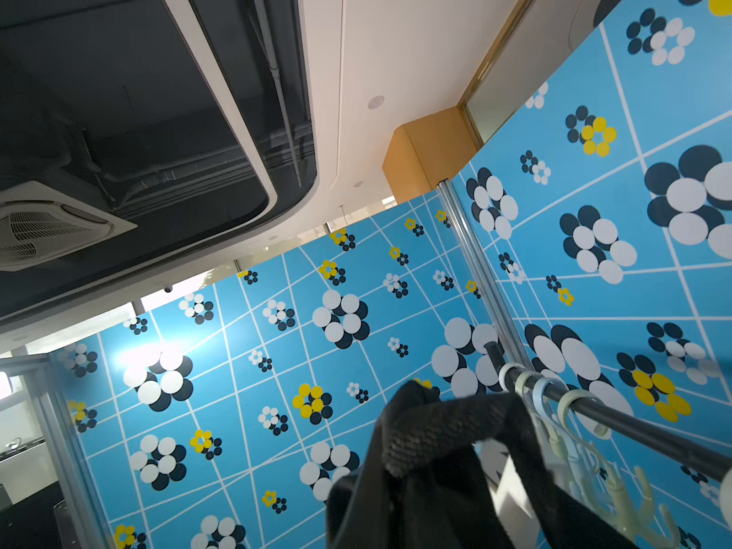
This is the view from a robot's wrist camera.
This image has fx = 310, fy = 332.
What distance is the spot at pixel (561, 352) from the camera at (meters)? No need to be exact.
0.67 meters

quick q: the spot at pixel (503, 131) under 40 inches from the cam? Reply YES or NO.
YES

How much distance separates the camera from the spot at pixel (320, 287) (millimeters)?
811 millimeters

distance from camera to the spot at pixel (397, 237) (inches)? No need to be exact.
33 inches

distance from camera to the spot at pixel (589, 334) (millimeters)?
580 millimeters

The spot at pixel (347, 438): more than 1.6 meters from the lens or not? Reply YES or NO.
NO

